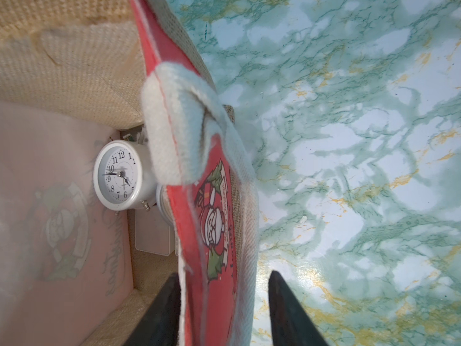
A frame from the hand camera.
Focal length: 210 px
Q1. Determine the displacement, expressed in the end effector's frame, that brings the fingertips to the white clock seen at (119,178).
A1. 0.121 metres left / 0.044 metres down / 0.164 metres forward

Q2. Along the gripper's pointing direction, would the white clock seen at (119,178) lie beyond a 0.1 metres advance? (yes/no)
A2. Yes

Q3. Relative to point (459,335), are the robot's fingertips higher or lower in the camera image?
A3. Higher

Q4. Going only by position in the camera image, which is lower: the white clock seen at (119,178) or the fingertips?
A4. The fingertips

